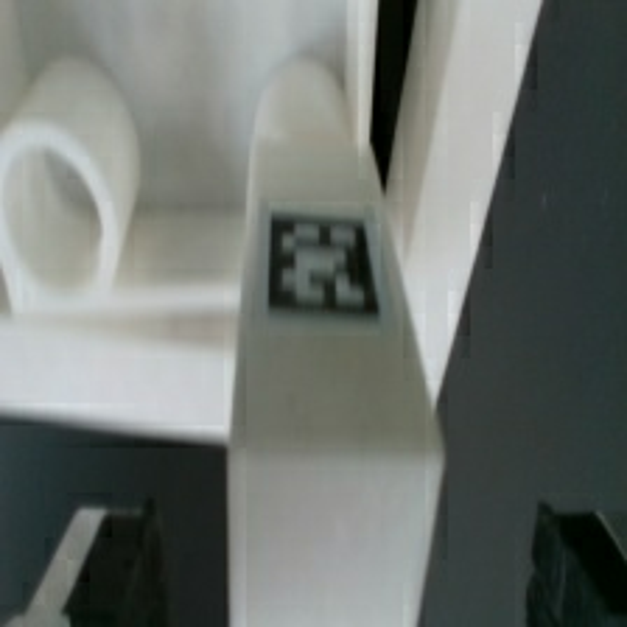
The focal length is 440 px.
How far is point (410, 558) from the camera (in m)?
0.069
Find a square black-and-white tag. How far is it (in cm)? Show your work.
Pixel: (323, 264)
Endpoints: (270, 261), (371, 267)
Apparent size = sqrt((371 - 270)**2 + (267 - 261)**2) = 101 px
True size ~ 1.9 cm
Distance from the camera = focal length * true size / apparent size = 440 * 1.9 / 101 = 8.3 cm
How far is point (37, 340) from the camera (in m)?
0.132
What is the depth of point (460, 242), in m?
0.130
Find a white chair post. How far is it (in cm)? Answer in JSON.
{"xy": [331, 393], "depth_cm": 6.8}
